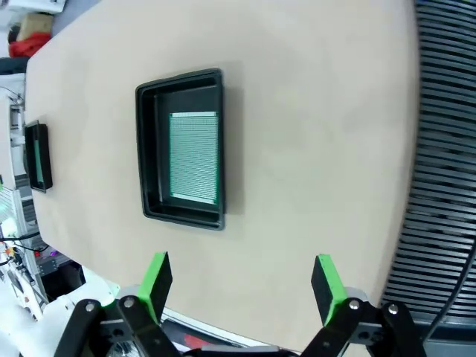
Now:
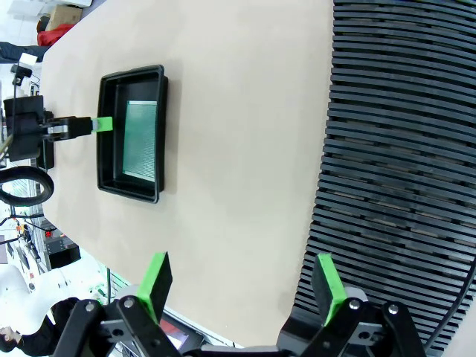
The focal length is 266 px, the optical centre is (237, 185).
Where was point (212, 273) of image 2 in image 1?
[289, 292]
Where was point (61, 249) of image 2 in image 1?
[54, 269]
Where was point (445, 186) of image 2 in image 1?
out of view
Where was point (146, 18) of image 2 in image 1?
[181, 13]
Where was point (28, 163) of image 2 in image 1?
[12, 182]
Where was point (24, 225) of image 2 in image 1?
[14, 248]
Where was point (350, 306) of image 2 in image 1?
on the gripper
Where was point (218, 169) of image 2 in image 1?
[299, 185]
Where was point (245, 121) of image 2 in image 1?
[332, 134]
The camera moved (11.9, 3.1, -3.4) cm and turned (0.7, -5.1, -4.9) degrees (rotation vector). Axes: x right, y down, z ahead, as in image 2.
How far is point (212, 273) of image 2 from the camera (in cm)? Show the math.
Match in image 1: (289, 292)
Lens distortion: too large to triangulate
Depth ≈ 35.2 cm
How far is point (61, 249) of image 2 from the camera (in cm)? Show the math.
Match in image 1: (54, 269)
Lens distortion: too large to triangulate
Depth ≈ 169.5 cm
